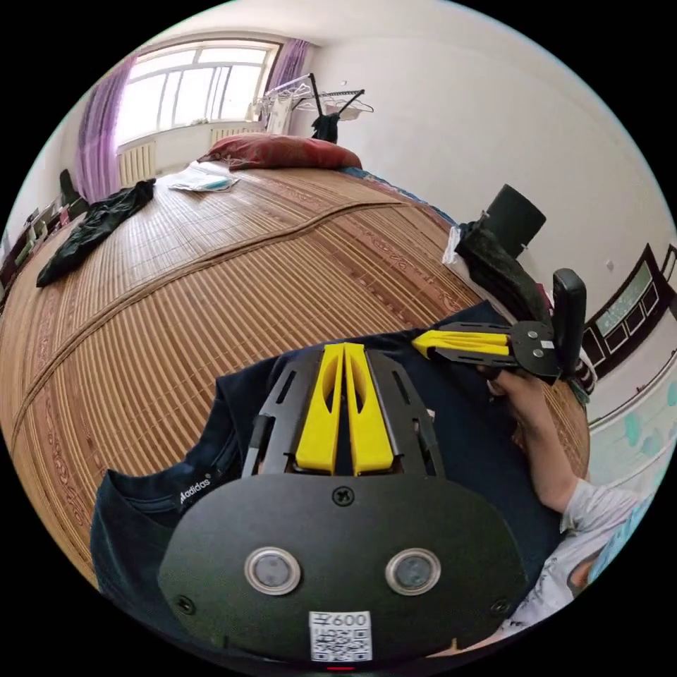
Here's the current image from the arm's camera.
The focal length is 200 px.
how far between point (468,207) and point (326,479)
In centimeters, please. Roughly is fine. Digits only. 275
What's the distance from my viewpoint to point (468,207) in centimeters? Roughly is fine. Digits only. 169
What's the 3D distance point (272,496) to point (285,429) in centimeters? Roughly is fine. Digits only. 3
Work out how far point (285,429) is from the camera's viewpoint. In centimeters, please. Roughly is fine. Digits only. 7
